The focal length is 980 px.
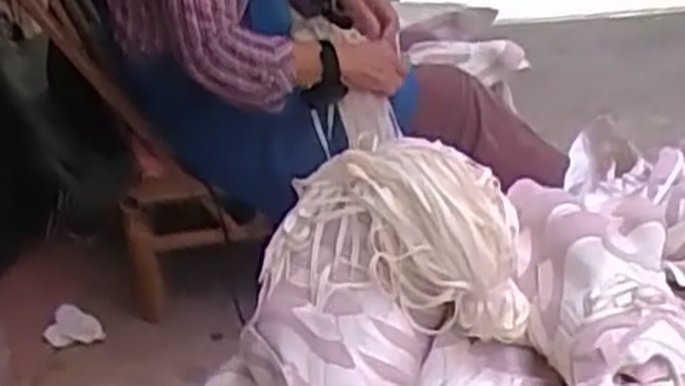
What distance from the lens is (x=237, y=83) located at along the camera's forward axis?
54.64 inches

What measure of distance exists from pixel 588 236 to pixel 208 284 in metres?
0.753

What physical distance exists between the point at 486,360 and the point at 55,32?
0.852m

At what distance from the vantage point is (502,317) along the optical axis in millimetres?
1114

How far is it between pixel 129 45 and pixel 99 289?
0.458m

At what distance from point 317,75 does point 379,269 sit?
399 millimetres

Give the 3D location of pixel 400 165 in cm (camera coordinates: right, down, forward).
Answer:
(6.8, -3.1, 114.0)

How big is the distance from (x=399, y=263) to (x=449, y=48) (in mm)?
665

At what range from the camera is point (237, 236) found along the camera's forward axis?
160.2 cm

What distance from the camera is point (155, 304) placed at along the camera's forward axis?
1.606 meters

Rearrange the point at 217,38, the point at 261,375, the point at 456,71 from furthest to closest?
the point at 456,71 > the point at 217,38 > the point at 261,375

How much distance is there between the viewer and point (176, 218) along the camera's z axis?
164.3cm

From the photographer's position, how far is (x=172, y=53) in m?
1.435

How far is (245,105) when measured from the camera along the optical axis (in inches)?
55.99

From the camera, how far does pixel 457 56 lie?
165.6cm

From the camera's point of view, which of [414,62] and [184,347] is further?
[414,62]

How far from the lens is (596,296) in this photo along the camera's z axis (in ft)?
3.607

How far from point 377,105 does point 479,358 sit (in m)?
0.496

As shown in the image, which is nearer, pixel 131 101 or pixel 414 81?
pixel 131 101

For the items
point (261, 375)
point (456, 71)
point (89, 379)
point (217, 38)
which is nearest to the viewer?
point (261, 375)

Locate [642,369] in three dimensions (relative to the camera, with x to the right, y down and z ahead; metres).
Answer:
(0.314, 0.184, 1.006)

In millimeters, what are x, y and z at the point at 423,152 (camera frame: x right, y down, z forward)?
(95, -47, 1145)
